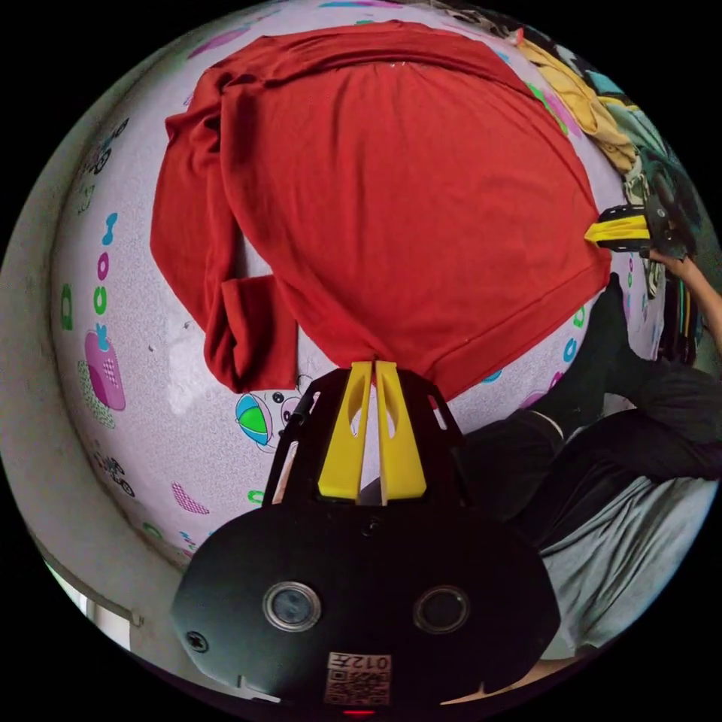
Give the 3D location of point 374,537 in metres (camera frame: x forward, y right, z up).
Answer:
(0.045, 0.003, -0.044)

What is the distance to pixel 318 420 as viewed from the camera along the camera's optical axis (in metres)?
0.09

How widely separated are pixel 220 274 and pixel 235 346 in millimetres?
61

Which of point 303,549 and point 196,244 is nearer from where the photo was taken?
point 303,549

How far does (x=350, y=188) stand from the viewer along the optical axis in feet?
0.46

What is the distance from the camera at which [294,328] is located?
177mm

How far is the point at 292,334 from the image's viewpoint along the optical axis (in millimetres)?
179

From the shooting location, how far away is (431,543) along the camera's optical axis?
42 mm

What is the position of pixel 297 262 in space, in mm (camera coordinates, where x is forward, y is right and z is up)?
(157, -54, 86)

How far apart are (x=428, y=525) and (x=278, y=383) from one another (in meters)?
0.18

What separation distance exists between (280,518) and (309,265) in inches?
6.77

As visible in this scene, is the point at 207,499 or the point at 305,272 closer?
the point at 305,272

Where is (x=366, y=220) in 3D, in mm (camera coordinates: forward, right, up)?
(153, 2, 122)

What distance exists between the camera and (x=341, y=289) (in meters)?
0.17

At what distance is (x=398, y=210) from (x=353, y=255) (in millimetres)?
58

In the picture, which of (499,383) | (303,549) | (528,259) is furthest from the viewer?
(499,383)

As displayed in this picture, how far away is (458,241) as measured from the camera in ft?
0.54

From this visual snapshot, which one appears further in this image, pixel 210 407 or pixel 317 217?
pixel 210 407

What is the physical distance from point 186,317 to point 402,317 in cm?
21.0

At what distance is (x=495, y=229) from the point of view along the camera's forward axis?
0.531 feet

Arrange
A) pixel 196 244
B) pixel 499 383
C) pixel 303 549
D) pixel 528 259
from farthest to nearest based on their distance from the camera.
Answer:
1. pixel 499 383
2. pixel 528 259
3. pixel 196 244
4. pixel 303 549

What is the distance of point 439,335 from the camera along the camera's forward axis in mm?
195
